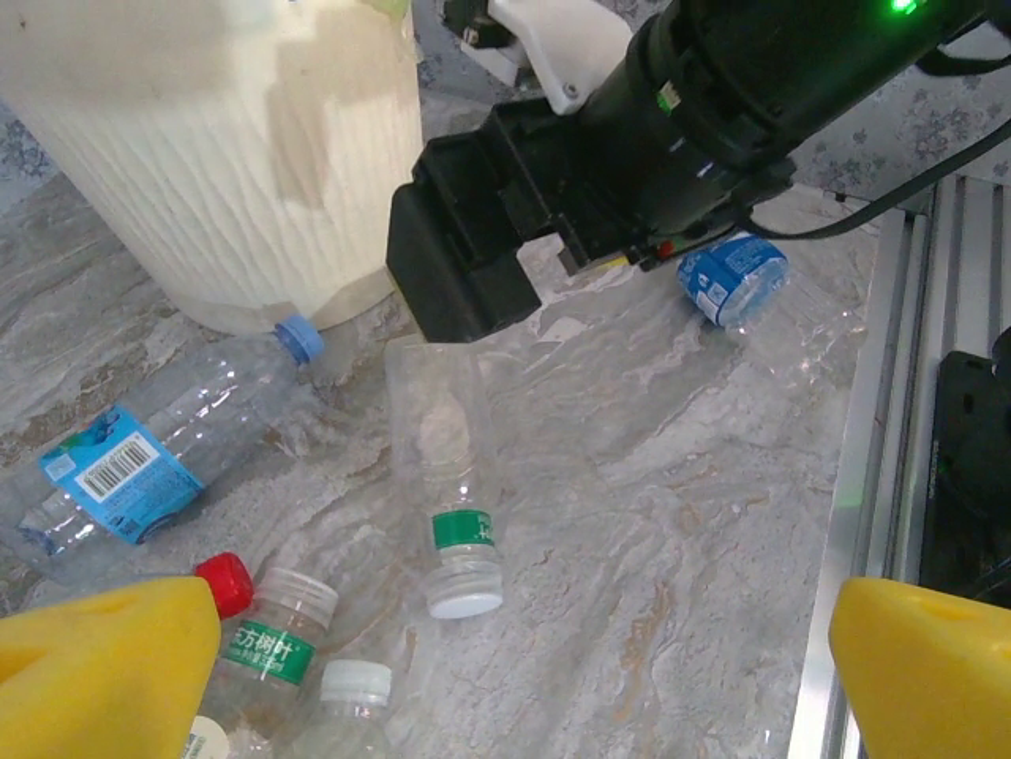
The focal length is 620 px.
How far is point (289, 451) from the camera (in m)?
0.40
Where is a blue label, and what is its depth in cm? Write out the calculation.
Location: (114, 467)
Edges: (76, 433), (166, 521)
Span in pixels = √((166 − 76)² + (521 − 433)²) = 126 px
True span ≈ 6.8 cm
Depth = focal length × true span / span in pixels = 620 × 6.8 / 126 = 33.5 cm
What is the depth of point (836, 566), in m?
0.35
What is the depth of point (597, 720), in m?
0.31
